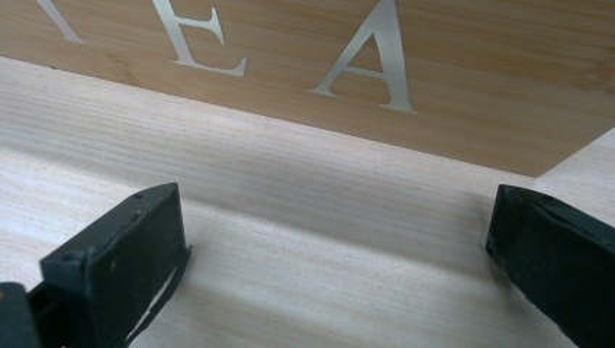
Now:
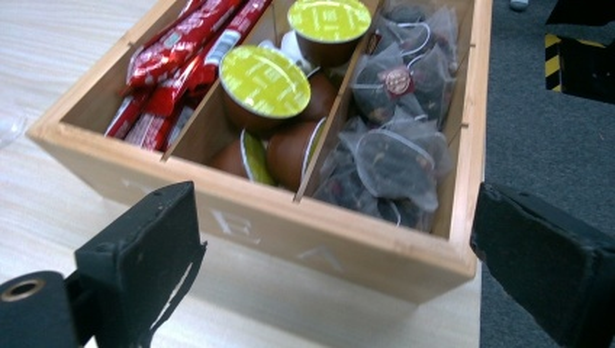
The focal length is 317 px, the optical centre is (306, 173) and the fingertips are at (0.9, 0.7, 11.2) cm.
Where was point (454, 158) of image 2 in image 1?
out of view
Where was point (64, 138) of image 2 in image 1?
out of view
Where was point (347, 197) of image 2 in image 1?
out of view
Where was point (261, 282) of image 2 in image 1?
[253, 155]
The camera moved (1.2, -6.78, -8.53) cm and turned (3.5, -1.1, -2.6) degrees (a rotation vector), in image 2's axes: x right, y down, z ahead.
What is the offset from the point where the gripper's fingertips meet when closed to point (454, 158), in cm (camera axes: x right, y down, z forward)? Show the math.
Match in image 1: out of view, so can't triangulate
Depth ≈ 16.2 cm
Right of the camera = (x − centre x) × depth / focal length = (454 − 306) × 16.2 / 317 = 7.6 cm
Down from the camera = (y − centre y) × depth / focal length = (158 − 173) × 16.2 / 317 = -0.8 cm
From the fingertips = (right, down, depth) − fingertips = (7.6, -0.8, 16.2) − (0.9, 0.7, 11.2) = (6.7, -1.5, 5.0) cm
Between the fingers? no
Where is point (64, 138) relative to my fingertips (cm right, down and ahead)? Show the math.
Match in image 1: out of view, so can't triangulate
Depth ≈ 16.2 cm
Right of the camera ≈ -12.6 cm
Down from the camera ≈ -1.8 cm
From the fingertips = (right, down, depth) − fingertips = (-12.6, -1.8, 16.2) − (0.9, 0.7, 11.2) = (-13.5, -2.5, 5.0) cm
Between the fingers? no
